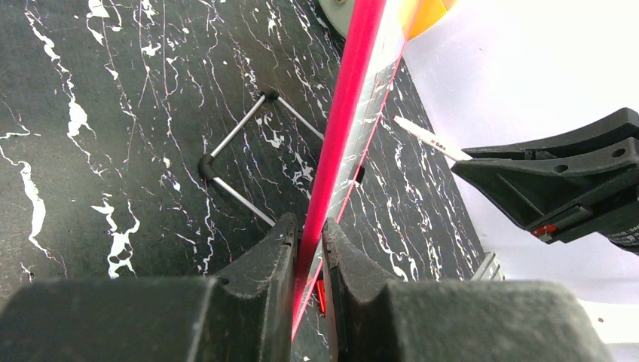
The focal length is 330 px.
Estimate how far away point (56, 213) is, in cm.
20.5
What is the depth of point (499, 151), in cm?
27.9
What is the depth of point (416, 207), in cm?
57.6
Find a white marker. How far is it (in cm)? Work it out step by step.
Pixel: (422, 133)
Edges: (394, 117), (466, 160)
Span in pixels = √((466 − 394)² + (160 − 117)²) = 84 px
Physical span ≈ 7.5 cm
Distance = focal length × physical span / span in pixels = 330 × 7.5 / 84 = 29.5 cm
